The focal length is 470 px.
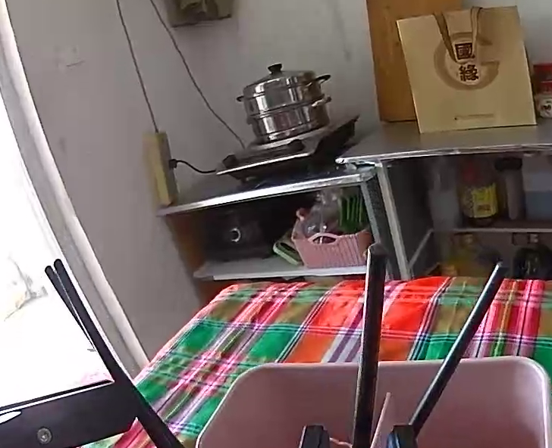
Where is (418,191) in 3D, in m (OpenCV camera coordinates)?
(0.409, -0.104, 1.315)

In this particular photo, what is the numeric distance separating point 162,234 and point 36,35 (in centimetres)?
76.3

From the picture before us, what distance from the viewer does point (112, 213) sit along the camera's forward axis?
1.355 meters

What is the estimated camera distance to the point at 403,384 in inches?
7.72

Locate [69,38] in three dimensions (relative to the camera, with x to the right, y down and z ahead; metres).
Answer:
(-0.627, -0.578, 1.230)

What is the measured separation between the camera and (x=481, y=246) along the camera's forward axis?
1385mm

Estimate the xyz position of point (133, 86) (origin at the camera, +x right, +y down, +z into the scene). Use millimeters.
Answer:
(-458, -451, 1406)

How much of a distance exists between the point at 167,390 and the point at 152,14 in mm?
1375

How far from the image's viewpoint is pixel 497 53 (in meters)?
1.009

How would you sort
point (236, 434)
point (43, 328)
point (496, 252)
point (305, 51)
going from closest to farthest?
point (236, 434) → point (496, 252) → point (305, 51) → point (43, 328)

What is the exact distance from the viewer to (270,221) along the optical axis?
4.872 ft

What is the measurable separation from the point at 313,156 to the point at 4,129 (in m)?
0.907

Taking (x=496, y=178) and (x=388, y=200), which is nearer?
(x=388, y=200)

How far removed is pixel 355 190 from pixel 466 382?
107.8 centimetres

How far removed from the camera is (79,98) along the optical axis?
1.271 m

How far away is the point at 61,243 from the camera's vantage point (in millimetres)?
1290

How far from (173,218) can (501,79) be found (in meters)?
1.064

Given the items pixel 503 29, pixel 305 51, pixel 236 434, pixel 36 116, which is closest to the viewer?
pixel 236 434

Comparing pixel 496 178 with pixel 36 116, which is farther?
pixel 496 178

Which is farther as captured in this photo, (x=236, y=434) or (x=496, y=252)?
(x=496, y=252)

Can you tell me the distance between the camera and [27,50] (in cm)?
113.5

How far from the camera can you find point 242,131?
1.785 m

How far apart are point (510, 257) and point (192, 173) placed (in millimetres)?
1094
